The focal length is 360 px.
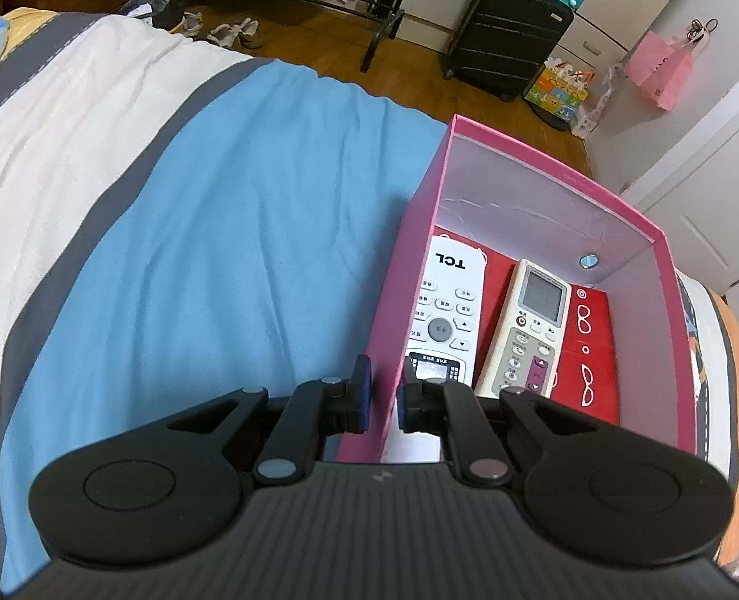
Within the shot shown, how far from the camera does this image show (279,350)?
0.234m

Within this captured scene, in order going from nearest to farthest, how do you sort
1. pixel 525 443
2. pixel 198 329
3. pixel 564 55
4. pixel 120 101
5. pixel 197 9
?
pixel 525 443 < pixel 198 329 < pixel 120 101 < pixel 197 9 < pixel 564 55

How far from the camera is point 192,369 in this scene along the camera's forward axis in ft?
0.691

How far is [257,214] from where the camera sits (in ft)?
0.880

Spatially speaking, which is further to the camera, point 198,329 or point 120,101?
point 120,101

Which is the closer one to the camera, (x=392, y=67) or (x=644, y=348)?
(x=644, y=348)

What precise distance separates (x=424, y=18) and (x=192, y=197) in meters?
1.463

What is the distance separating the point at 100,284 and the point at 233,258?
10.4 cm

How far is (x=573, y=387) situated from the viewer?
10.19 inches

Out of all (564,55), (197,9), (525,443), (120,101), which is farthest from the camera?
(564,55)

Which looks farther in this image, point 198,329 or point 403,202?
point 403,202

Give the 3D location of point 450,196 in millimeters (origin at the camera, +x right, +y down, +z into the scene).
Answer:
(66, -84, 285)

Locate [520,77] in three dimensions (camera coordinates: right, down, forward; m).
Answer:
(0.605, -0.892, 1.171)

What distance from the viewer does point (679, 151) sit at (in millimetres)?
838

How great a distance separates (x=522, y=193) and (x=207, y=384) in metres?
0.263

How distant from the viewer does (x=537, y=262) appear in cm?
31.0

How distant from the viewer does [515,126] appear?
124.7 centimetres

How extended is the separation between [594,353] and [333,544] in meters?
0.307

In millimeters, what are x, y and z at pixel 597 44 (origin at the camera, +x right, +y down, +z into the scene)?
(1006, -1123, 1067)

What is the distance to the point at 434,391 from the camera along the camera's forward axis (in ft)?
0.334

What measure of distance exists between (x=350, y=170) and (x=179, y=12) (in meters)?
0.819

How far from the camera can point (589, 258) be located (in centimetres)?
29.1
